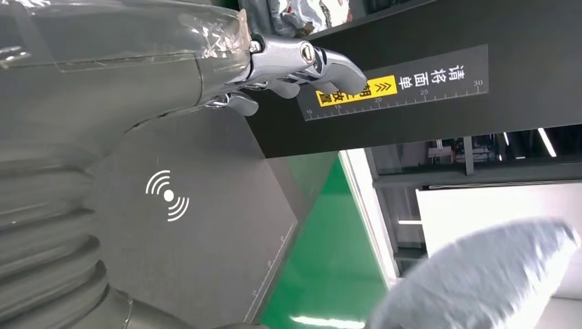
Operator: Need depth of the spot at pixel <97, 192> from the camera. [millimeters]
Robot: 259 millimeters
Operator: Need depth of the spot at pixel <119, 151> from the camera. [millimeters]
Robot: 276 millimeters
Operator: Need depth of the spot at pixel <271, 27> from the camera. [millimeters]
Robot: 463 millimeters
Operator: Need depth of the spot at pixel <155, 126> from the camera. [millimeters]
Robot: 308 millimeters
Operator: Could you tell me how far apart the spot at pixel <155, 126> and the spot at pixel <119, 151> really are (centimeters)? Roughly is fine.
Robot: 5 centimeters
